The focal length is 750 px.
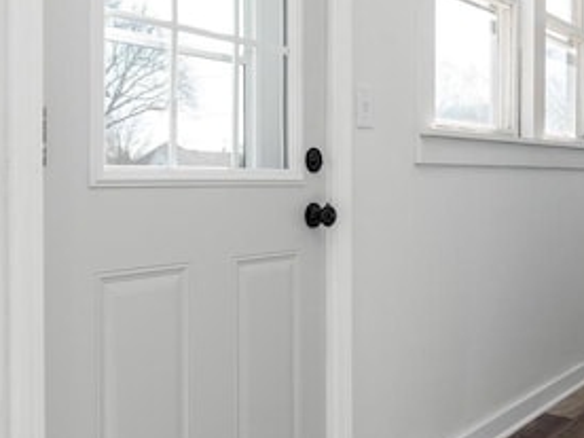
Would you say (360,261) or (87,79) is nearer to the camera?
(87,79)

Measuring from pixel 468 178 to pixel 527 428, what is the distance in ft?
3.47

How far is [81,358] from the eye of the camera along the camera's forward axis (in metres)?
1.45

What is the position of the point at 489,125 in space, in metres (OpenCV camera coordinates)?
(0.78, -0.37, 2.88)

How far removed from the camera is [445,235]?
241 centimetres

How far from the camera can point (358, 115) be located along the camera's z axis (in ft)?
6.57

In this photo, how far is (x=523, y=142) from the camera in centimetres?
280

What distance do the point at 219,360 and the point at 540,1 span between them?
83.8 inches

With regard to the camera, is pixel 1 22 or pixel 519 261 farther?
pixel 519 261

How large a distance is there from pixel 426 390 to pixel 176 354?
101 cm

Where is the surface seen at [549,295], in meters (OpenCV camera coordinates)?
(1.11, 0.33, 3.11)

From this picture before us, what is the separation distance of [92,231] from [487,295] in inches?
64.7

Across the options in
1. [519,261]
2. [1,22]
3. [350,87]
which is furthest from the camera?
[519,261]

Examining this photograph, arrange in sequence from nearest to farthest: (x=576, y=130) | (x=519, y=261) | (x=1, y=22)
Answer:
(x=1, y=22), (x=519, y=261), (x=576, y=130)

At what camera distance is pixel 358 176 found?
6.62 ft

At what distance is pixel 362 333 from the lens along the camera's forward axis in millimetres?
2051

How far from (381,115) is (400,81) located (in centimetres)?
15

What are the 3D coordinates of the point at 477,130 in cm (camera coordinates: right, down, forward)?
(69, -33, 270)

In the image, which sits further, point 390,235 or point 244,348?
point 390,235

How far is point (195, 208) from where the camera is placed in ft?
5.35

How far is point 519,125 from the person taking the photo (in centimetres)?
297

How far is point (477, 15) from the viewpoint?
2.76 meters

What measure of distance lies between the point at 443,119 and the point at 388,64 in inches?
20.7
